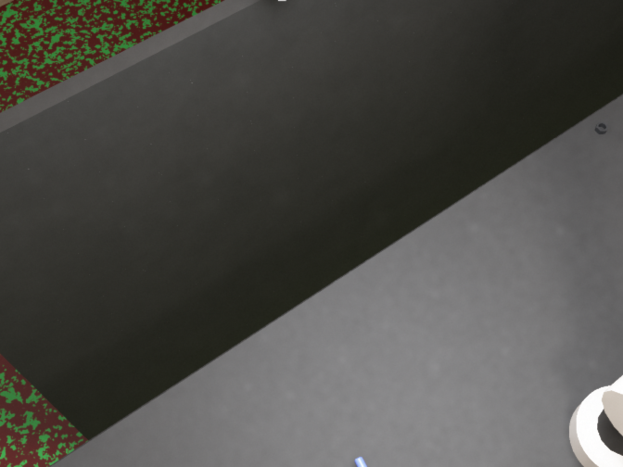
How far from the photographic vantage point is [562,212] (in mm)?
913

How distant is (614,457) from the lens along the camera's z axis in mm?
752

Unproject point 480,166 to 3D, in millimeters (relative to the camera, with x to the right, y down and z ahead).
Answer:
(320, -127, 1565)

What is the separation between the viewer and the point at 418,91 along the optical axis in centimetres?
118.2

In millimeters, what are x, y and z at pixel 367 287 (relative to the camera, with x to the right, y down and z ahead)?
(59, 57, 874)

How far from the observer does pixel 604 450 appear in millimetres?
755

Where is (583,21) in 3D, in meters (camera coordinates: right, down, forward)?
(0.445, -0.346, 1.343)

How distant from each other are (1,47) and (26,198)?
122.0 centimetres

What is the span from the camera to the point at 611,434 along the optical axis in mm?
734

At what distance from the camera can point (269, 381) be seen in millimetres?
829

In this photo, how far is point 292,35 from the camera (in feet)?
2.978

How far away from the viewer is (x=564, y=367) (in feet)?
2.721

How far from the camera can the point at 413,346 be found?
2.766 feet
